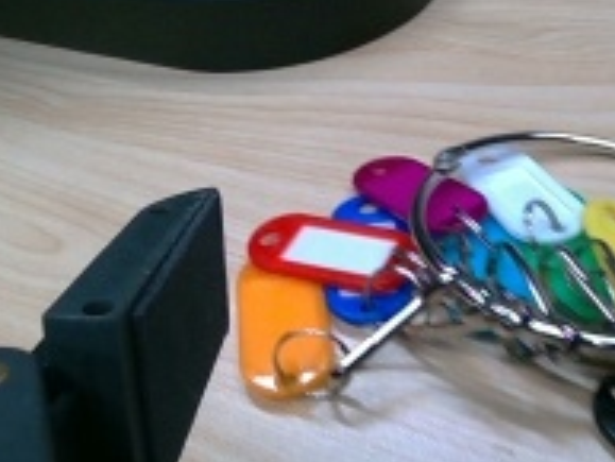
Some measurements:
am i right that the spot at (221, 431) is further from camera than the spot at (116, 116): No.
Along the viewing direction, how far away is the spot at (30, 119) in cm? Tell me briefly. About 26.5 cm.
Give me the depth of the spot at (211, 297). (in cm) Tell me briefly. Depth: 9.5 cm.
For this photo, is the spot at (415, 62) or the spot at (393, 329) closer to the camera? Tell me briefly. The spot at (393, 329).
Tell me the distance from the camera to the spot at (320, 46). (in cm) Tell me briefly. 26.0 cm, roughly.
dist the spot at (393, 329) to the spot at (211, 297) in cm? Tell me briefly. Straight line: 6.2 cm.
